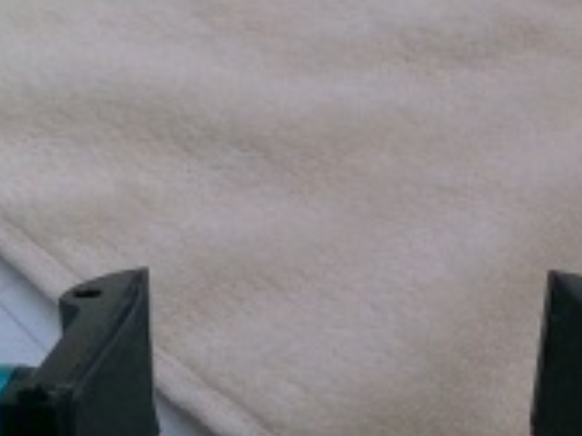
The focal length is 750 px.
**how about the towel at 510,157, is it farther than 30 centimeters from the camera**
no

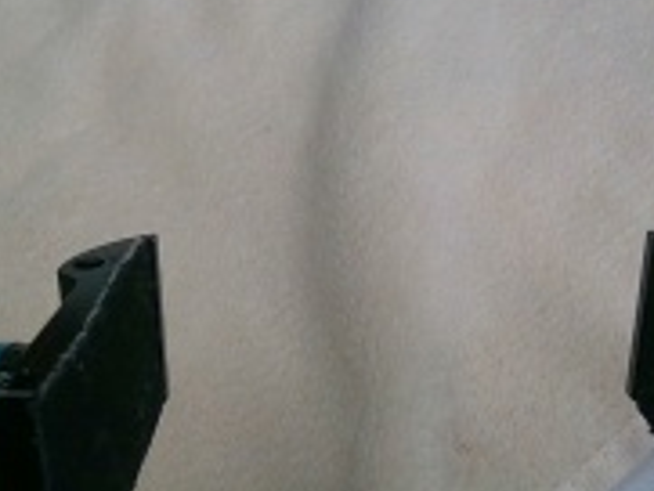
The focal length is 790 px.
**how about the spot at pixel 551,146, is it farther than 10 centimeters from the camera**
yes

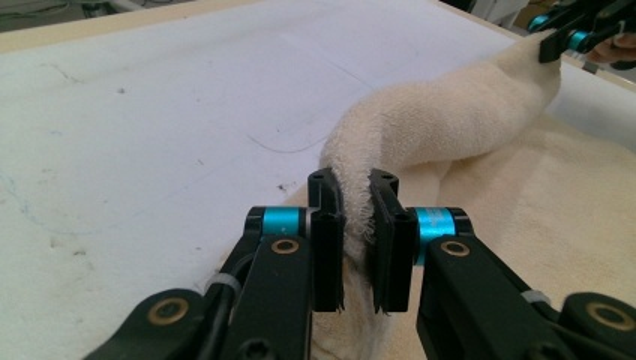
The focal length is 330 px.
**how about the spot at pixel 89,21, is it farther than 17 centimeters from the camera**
yes

